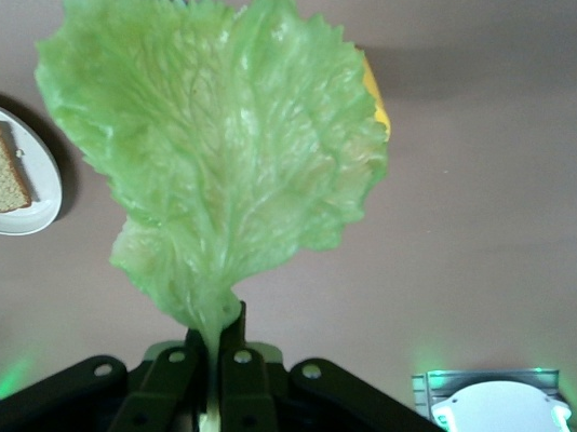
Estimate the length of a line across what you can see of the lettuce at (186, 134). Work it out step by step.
Physical size ~ 8.1 cm
Edges: (114, 199), (320, 17)
Apparent size = sqrt((320 - 114)**2 + (199 - 17)**2) = 275 px
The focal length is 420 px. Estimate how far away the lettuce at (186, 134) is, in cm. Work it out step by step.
Distance from the camera = focal length * physical size / apparent size = 420 * 8.1 / 275 = 12.4 cm
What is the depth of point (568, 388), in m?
0.603
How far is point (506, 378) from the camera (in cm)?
61.0
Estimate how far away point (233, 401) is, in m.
0.093
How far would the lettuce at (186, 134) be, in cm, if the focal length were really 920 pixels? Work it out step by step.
Distance from the camera = focal length * physical size / apparent size = 920 * 8.1 / 275 = 27.1 cm
